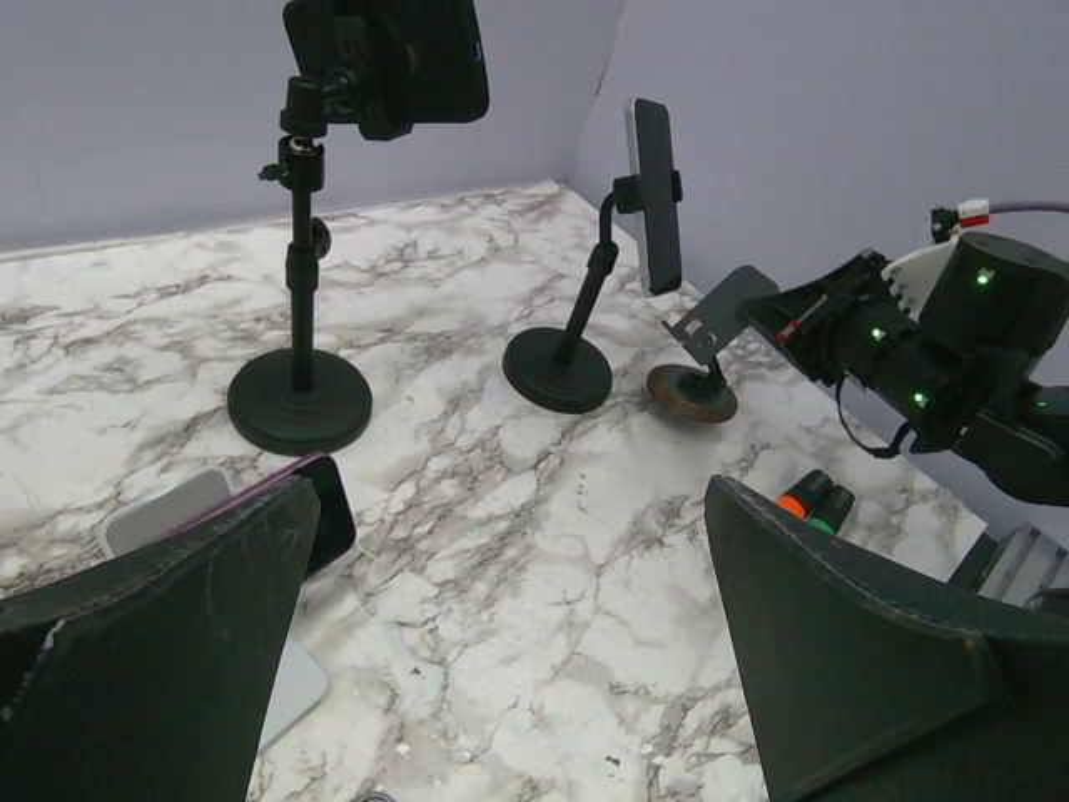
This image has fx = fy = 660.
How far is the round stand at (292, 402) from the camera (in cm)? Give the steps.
True span: about 10.9 cm
Edge pixels: (227, 402), (371, 402)
Apparent span = 371 - 227 = 144 px
Depth = focal length * true span / apparent span = 660 * 10.9 / 144 = 50.0 cm
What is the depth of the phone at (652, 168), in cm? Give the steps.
True span: about 14.2 cm
Edge pixels: (646, 101), (663, 293)
Apparent span = sqrt((663 - 646)^2 + (293 - 101)^2) = 193 px
Depth = focal length * true span / apparent span = 660 * 14.2 / 193 = 48.6 cm
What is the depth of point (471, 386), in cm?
61.6
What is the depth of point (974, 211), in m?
0.462
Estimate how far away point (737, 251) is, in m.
0.846
